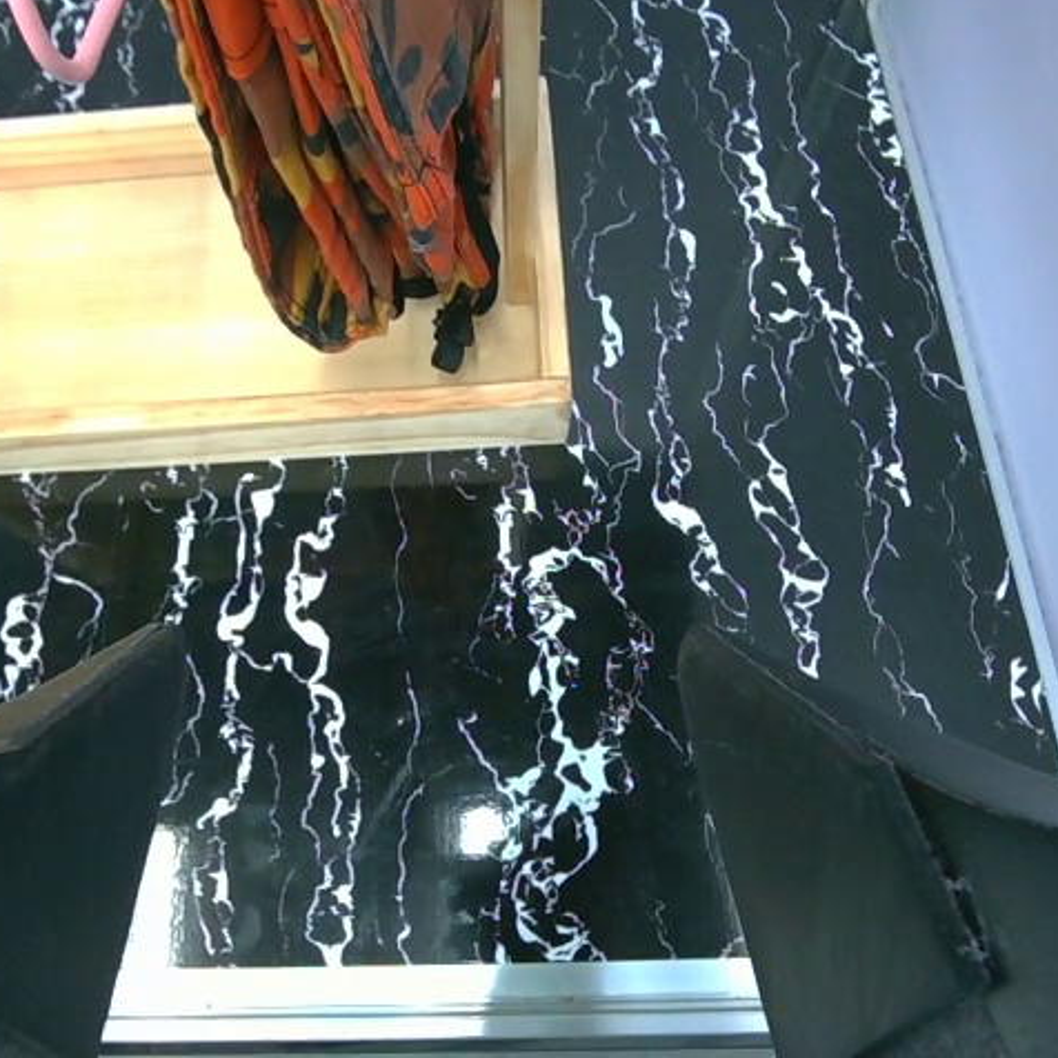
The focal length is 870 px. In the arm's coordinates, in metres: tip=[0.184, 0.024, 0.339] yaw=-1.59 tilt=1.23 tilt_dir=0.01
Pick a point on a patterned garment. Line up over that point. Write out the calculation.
Patterned garment: at (338, 101)
Going straight down, the gripper lands at: (489, 791)
Gap right in the image ≈ -0.038 m
Gap up in the image ≈ 0.209 m
Image right, in the arm's axes = (cos(yaw), sin(yaw)) = (cos(-1.59), sin(-1.59)) = (-0.019, -1.000)
Image up, in the arm's axes = (-sin(yaw), cos(yaw)) = (1.000, -0.019)
Move = gap right × image right + gap up × image up = -0.038 × (-0.019, -1.000) + 0.209 × (1.000, -0.019) = (0.210, 0.034) m
Goal = tip + move = (0.184, 0.024) + (0.210, 0.034) = (0.394, 0.058) m
Length of the move = √(0.210² + 0.034²) = 0.213 m
Lined up to begin with (within 0.02 m)? 0.213 ≥ 0.02, so no
